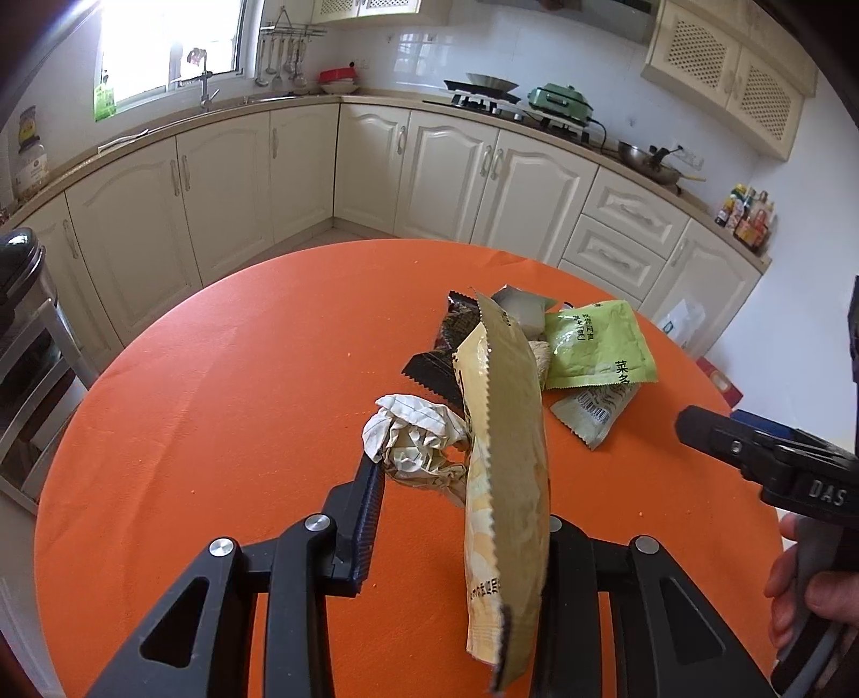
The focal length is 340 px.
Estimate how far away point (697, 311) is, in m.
1.032
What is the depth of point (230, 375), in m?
0.215
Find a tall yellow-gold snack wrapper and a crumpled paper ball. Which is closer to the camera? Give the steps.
Tall yellow-gold snack wrapper: at (504, 457), depth ≈ 7.8 cm
Crumpled paper ball: at (413, 440), depth ≈ 10.2 cm
Compare the depths: 7.8 < 10.2
Answer: tall yellow-gold snack wrapper
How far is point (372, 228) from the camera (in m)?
1.703
